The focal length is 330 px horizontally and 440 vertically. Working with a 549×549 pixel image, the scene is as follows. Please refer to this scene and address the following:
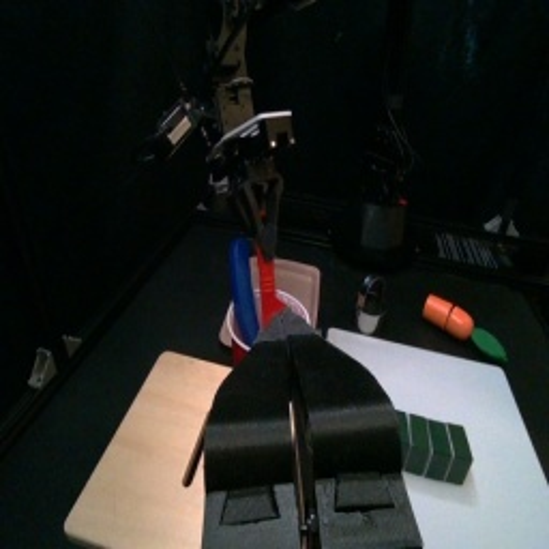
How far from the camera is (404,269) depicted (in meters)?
0.739

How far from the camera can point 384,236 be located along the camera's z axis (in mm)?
749

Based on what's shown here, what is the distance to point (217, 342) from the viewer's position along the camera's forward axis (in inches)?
21.93
